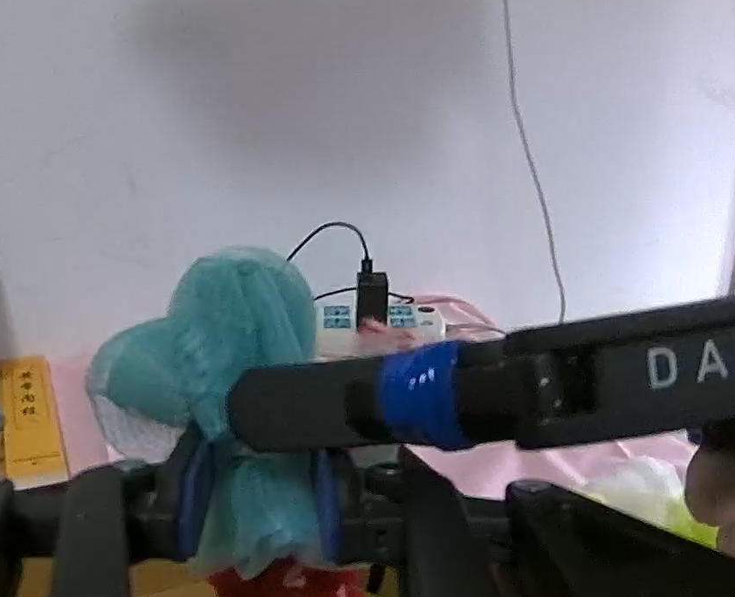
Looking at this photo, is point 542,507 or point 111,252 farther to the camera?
point 111,252

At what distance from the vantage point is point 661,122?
1.103 metres

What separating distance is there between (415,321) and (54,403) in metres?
0.447

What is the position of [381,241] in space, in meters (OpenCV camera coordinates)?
(0.020, -0.076, 0.871)

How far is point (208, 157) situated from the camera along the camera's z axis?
2.372ft

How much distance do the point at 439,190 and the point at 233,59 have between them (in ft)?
1.109

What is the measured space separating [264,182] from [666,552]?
2.401ft

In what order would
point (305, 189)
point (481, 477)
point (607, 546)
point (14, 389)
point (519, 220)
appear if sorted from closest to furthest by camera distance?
1. point (607, 546)
2. point (481, 477)
3. point (14, 389)
4. point (305, 189)
5. point (519, 220)

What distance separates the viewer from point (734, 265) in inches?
54.38

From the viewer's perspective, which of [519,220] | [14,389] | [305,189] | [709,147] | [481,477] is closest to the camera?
[481,477]

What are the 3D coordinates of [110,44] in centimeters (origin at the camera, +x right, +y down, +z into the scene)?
(-27.2, -27.6, 63.0)

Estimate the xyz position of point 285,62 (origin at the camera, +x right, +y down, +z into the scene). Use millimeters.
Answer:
(-92, -278, 734)

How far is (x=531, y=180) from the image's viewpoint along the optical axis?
0.972 metres

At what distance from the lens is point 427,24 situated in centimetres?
81.2

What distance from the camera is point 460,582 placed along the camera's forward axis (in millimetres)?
72

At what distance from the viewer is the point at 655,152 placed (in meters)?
1.114

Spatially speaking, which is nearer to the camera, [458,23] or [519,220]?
[458,23]

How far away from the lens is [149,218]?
0.709 meters

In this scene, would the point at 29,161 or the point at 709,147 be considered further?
the point at 709,147

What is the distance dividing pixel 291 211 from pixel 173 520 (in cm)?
71.5

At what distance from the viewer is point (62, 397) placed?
0.651 m

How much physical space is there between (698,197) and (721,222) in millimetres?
133

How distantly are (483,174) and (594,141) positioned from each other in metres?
0.249
